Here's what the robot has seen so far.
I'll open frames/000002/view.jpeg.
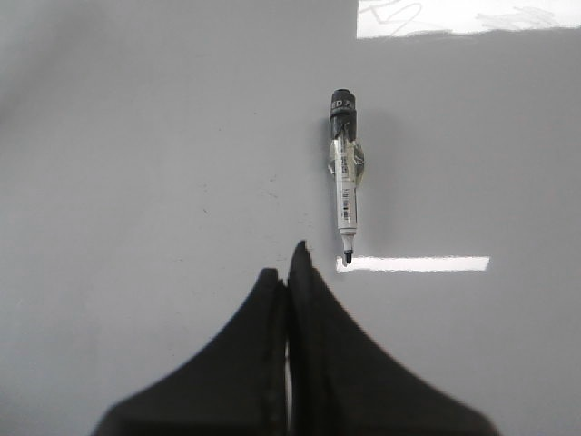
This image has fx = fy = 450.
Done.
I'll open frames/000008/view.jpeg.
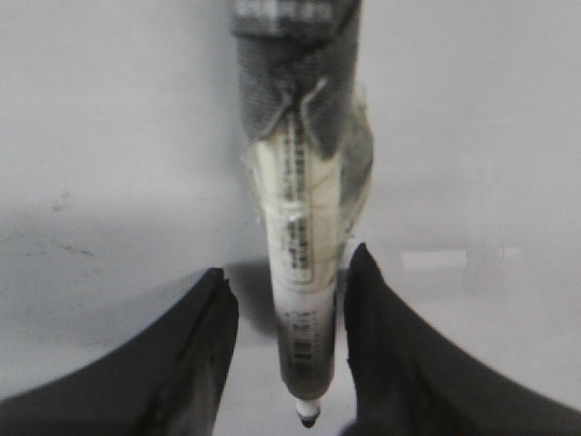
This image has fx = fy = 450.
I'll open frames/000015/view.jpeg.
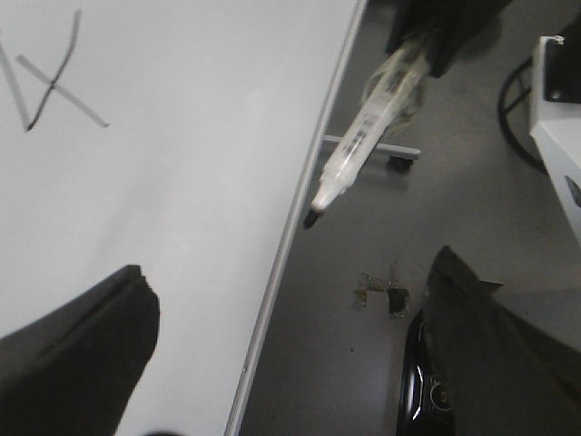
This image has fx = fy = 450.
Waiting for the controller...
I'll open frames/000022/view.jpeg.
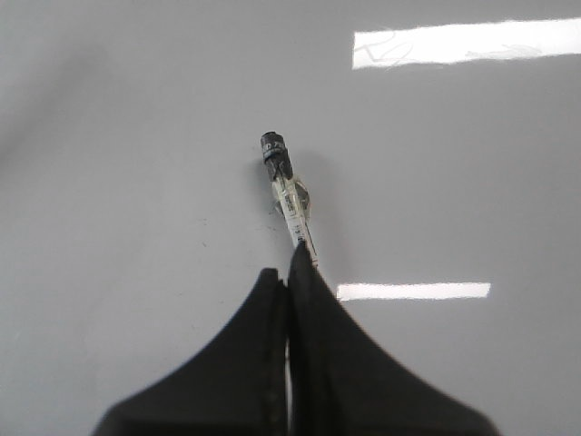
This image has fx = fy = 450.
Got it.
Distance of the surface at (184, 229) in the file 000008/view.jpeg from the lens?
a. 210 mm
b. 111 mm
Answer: b
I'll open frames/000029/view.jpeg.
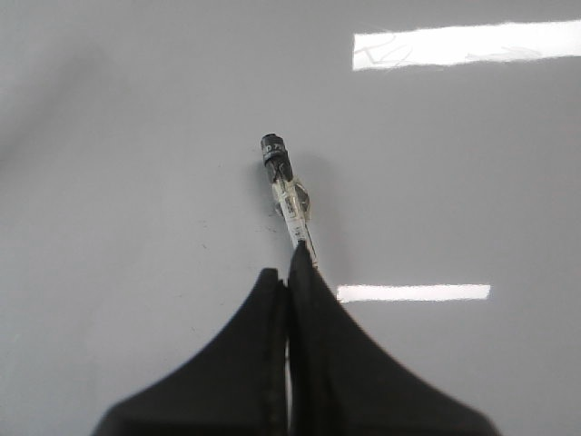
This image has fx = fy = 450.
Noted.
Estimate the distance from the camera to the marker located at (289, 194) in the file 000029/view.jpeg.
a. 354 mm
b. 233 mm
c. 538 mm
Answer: a
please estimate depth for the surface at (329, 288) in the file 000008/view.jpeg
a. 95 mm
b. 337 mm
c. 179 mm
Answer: a
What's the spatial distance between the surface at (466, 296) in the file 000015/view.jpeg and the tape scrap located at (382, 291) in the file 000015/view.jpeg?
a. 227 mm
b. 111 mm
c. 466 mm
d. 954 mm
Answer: d
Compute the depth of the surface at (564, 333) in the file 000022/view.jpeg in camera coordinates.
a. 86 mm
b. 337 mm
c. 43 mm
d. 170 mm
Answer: b
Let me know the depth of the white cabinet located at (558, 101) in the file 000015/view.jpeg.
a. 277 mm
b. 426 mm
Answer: b
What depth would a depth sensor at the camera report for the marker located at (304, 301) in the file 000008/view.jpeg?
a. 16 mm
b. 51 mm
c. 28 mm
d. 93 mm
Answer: d
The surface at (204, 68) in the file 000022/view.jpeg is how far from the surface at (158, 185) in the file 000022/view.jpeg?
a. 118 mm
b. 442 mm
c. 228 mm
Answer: a
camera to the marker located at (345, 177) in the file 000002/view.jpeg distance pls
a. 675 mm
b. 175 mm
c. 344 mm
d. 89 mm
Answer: c
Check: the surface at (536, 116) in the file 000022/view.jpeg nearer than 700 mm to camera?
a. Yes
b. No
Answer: a
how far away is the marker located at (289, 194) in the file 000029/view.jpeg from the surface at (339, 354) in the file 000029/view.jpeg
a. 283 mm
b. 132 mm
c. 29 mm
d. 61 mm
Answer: a
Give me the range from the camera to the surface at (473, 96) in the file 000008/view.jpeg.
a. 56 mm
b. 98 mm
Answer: b
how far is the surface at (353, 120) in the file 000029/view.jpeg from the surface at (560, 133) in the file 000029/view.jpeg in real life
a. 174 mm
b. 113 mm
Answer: a
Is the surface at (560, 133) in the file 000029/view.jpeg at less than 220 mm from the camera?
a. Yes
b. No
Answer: b
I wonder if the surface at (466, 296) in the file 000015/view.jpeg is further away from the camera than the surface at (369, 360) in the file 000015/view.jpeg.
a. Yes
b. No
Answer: b
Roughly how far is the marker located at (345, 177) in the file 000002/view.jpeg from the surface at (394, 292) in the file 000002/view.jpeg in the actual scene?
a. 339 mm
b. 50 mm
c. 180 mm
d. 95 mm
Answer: d
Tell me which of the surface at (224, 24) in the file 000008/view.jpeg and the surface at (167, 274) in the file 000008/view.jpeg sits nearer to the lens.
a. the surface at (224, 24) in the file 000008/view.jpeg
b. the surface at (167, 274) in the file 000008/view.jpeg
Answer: a
